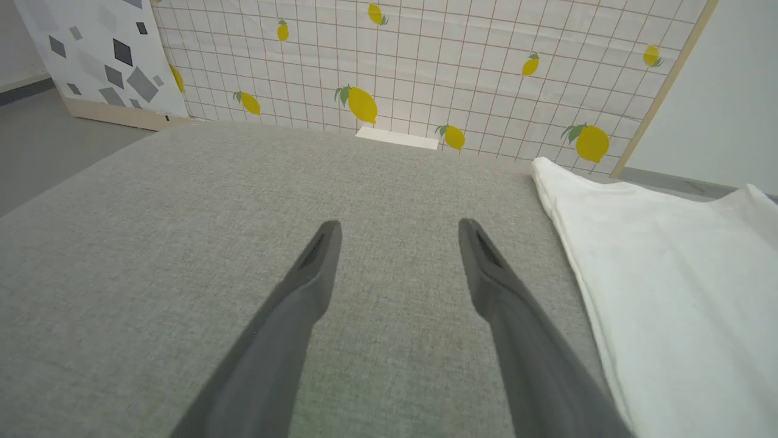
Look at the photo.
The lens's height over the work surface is 0.133 meters.
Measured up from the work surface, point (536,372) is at 0.070 meters.
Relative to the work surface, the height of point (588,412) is 0.075 meters.
